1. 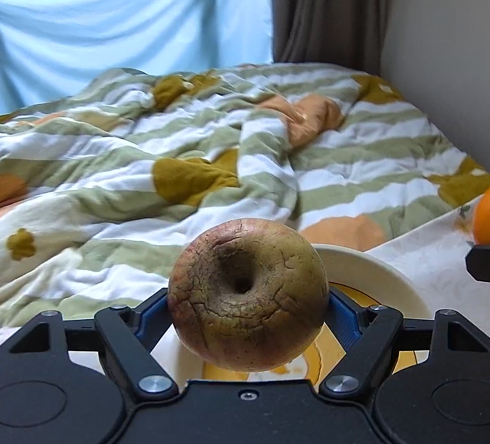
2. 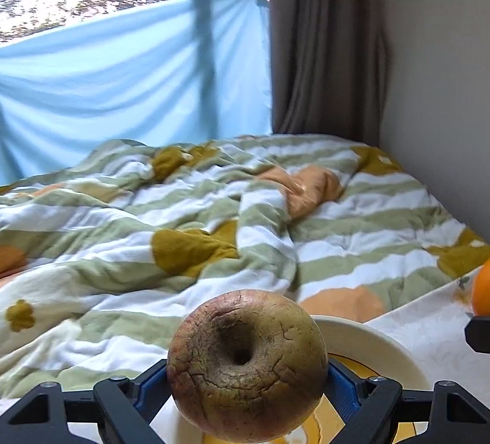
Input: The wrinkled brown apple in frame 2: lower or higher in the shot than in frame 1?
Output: lower
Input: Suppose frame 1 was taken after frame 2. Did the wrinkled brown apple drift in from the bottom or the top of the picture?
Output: the bottom
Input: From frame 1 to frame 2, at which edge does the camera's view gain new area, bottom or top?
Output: top
